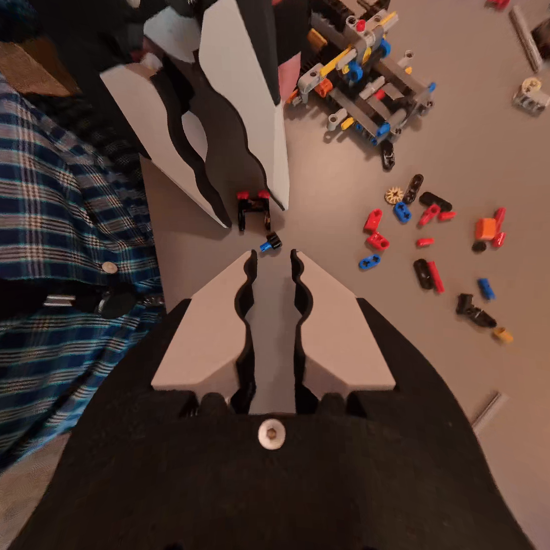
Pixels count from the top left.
What is the distance between the camera and the partly built model located at (363, 80) (centimetres)? No need to be exact.

18 cm

Where along the depth axis is pixel (530, 300), counting from the camera (centimetres)? No need to be exact.

17 cm

What's the distance from my viewpoint to pixel (487, 277) (centimetres)? No need to be exact.

17 cm

